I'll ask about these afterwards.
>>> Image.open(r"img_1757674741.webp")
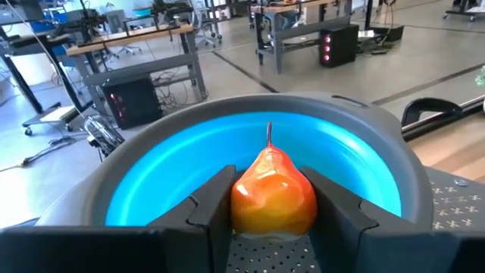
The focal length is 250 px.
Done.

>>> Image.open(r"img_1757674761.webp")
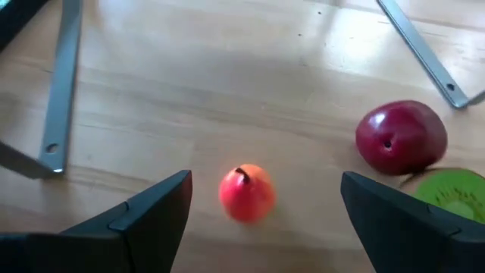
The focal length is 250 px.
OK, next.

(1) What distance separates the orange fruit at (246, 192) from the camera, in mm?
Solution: 128
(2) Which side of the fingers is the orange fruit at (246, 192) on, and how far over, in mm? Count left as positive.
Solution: 9
